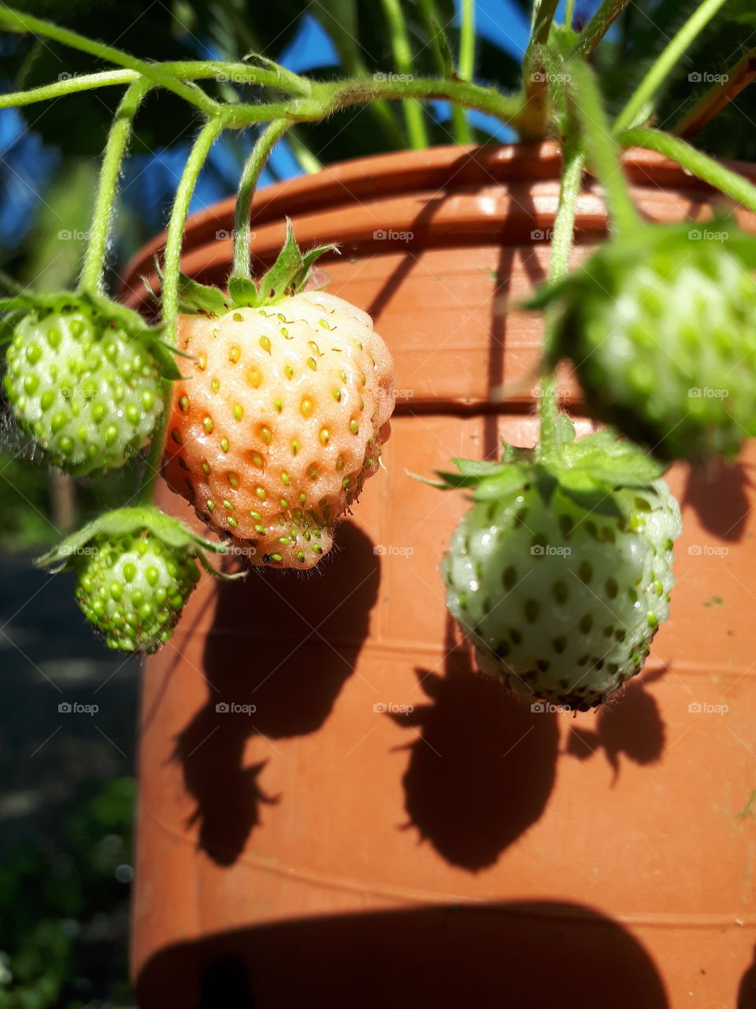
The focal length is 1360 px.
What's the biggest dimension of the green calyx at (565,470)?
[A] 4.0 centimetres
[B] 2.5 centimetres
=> B
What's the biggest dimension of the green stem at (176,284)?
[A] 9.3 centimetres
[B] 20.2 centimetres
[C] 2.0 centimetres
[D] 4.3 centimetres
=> D
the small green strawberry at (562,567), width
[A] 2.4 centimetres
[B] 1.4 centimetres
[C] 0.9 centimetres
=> A
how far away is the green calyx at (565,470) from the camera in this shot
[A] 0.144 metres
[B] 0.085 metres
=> A
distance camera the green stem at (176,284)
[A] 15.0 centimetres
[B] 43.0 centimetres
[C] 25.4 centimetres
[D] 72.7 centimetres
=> A
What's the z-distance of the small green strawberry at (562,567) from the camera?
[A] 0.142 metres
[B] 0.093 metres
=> A
